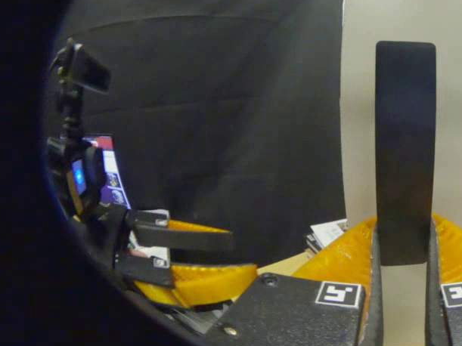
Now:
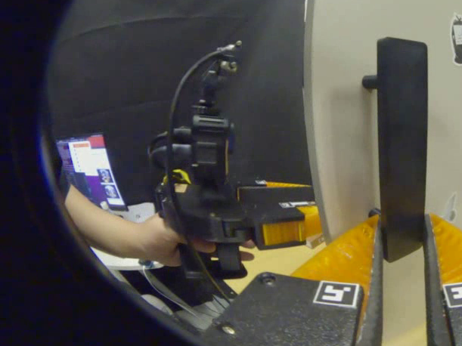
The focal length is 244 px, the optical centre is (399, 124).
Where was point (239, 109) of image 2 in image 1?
[270, 113]
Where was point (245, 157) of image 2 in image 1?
[274, 164]
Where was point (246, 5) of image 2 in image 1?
[280, 5]
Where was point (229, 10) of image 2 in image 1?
[261, 9]
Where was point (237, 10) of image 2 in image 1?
[270, 10]
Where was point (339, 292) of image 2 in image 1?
on the gripper
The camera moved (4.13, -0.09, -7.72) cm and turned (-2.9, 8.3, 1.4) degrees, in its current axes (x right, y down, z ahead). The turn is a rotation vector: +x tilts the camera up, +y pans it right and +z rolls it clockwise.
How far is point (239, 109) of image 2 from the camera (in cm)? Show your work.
In image 1: (270, 113)
Lens distortion: too large to triangulate
Depth by eye: about 85.0 cm
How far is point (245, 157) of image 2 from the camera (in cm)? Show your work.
In image 1: (274, 164)
Lens distortion: too large to triangulate
Depth by eye: about 85.7 cm
